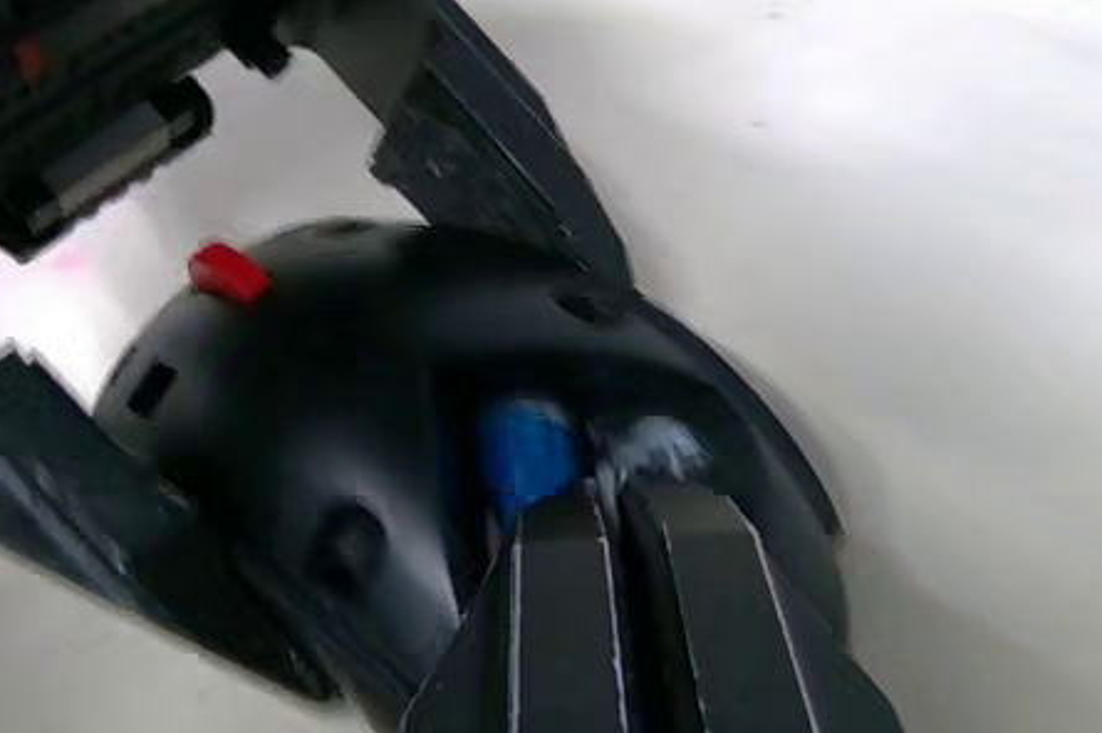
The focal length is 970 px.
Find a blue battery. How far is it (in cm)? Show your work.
Pixel: (523, 432)
Edge pixels: (480, 467), (576, 451)
Apparent size = sqrt((576 - 480)**2 + (467 - 451)**2) = 97 px
Actual size ~ 1.1 cm
Depth = focal length * actual size / apparent size = 970 * 1.1 / 97 = 11.0 cm
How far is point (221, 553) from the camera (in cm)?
10.7
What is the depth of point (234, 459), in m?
0.112
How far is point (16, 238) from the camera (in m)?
0.132
